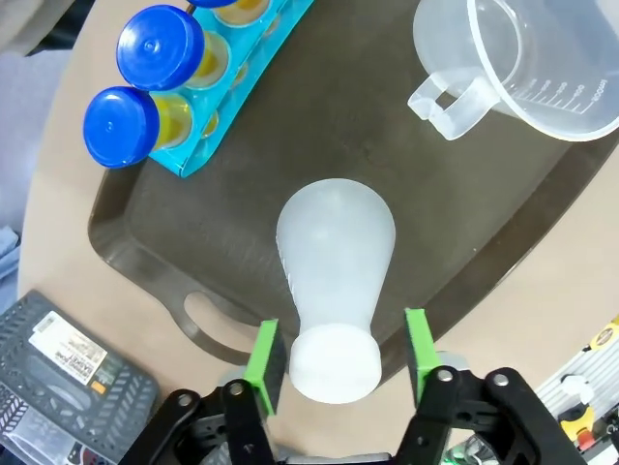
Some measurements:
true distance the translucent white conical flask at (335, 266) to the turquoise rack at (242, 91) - 0.12 m
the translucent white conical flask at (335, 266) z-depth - 0.16 m
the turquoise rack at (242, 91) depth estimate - 0.20 m
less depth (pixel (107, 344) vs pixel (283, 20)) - pixel (283, 20)
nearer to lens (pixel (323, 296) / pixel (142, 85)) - pixel (142, 85)
